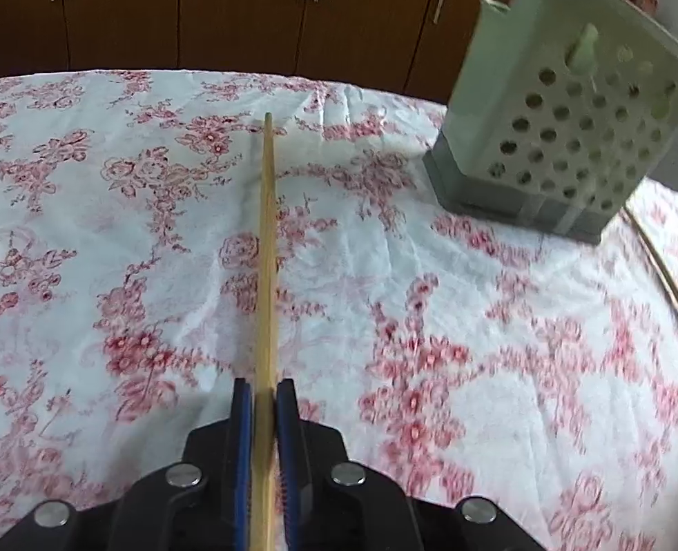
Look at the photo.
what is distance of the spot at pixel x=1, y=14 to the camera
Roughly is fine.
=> 84 cm.
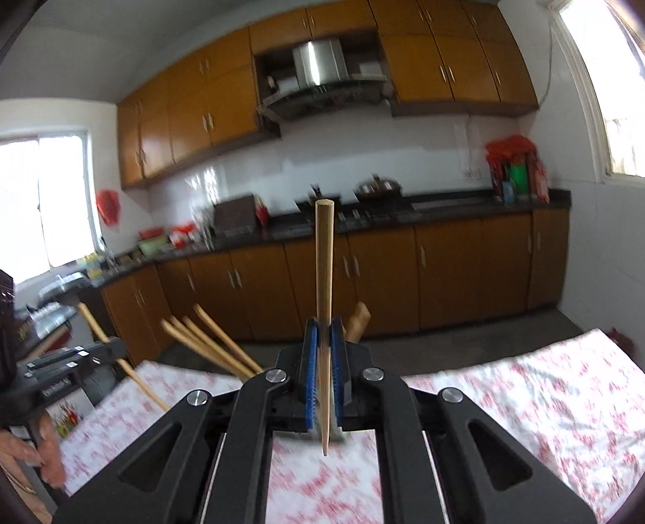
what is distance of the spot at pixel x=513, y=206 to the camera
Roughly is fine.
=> 121 cm.
